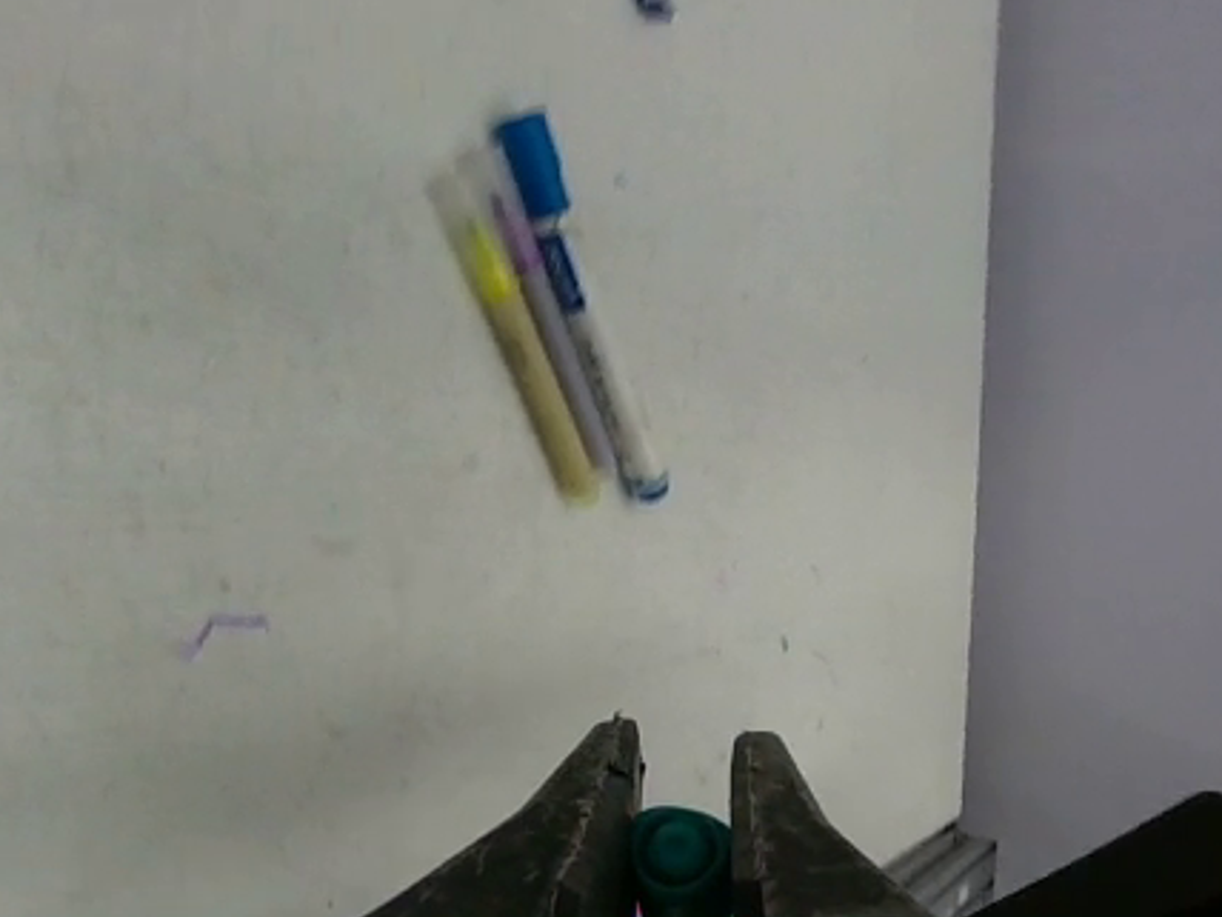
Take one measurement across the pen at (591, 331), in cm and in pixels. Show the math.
Actual size ~ 14.8 cm
Edges: (517, 115), (649, 502)
Size in pixels = sqrt((649 - 517)**2 + (502 - 115)**2) = 409 px
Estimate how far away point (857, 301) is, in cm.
59.1
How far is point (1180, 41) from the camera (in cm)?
72.0
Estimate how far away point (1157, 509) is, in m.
0.762
